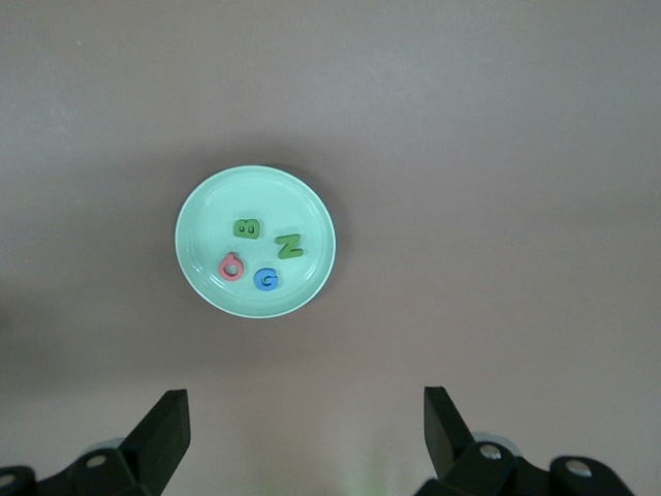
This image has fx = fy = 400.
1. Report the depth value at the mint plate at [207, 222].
about 509 mm
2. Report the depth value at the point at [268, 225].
about 514 mm
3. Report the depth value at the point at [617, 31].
about 462 mm
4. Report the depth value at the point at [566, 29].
about 459 mm
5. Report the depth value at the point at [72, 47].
about 446 mm
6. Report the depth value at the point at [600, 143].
about 500 mm
